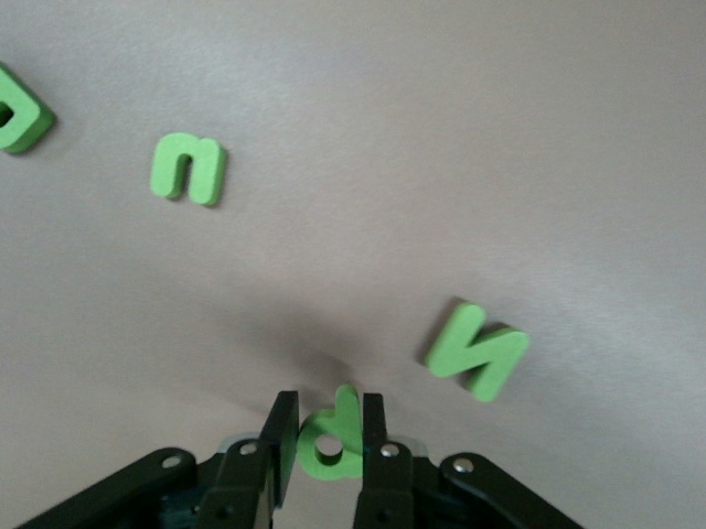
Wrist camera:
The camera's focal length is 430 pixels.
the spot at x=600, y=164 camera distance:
16.6 cm.
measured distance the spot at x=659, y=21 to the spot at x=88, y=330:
25.2 cm.
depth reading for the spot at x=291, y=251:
16.8 cm.
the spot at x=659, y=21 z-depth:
16.1 cm.
